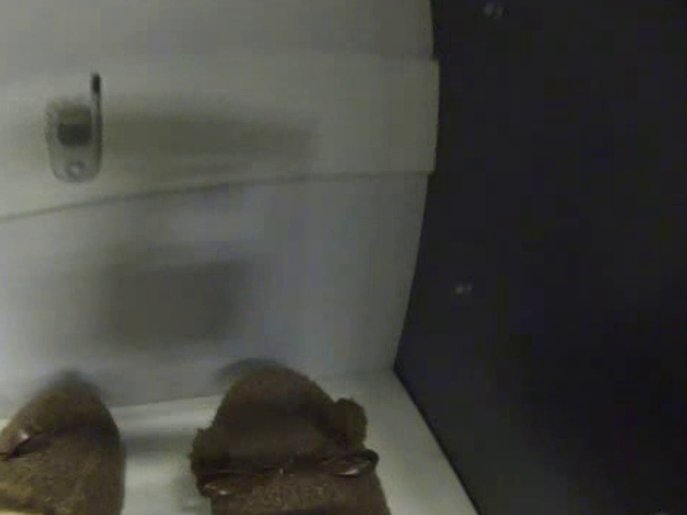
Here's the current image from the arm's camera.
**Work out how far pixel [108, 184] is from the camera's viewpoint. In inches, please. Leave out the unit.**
8.1

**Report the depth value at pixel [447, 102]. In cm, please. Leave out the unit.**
23.0

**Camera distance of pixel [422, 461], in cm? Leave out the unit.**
26.1

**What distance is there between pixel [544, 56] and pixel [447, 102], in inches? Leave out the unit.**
3.1

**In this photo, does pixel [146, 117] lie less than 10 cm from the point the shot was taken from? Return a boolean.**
False

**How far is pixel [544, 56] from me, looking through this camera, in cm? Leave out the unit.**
15.6

